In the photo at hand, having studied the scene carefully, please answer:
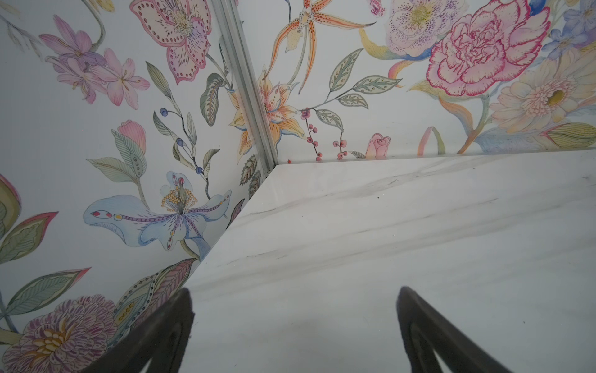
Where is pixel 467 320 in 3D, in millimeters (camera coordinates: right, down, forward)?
(151, 114, 182)

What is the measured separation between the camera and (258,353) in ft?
0.647

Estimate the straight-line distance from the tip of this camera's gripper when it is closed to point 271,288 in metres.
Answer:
0.173

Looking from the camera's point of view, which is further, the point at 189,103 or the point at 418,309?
the point at 189,103

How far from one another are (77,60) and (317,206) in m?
0.352

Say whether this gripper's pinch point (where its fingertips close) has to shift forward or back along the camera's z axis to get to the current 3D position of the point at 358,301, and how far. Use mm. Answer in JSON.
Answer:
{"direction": "forward", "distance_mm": 122}

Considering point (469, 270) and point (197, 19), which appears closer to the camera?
point (469, 270)

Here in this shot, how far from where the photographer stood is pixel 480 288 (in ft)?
0.656

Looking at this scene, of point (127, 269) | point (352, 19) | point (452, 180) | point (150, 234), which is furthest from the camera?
point (352, 19)

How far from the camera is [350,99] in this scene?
17.90 inches

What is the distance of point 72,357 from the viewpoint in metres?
0.227

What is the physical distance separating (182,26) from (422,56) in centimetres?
42.6

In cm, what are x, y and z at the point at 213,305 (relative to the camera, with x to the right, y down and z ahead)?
(-9.8, 13.9, 24.9)

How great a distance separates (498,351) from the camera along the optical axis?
162 mm

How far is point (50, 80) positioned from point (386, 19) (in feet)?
1.575

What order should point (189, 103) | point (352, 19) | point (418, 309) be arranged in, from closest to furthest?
1. point (418, 309)
2. point (189, 103)
3. point (352, 19)

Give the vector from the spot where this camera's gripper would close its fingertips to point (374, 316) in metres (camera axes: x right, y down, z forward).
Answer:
(0.077, 0.071, 0.107)

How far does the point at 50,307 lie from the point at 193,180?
213 mm

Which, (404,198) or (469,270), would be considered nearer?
(469,270)

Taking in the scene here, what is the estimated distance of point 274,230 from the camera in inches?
13.20

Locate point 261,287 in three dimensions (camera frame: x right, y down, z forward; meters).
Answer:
(-0.041, 0.121, 0.255)

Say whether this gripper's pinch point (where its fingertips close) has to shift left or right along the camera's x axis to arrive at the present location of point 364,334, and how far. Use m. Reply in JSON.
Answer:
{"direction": "right", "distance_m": 0.064}

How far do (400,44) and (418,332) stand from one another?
0.446 m

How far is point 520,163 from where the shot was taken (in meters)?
0.333

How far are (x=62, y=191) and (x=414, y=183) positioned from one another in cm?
47.0

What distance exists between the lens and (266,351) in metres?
0.198

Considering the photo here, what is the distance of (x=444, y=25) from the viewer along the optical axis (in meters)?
0.355
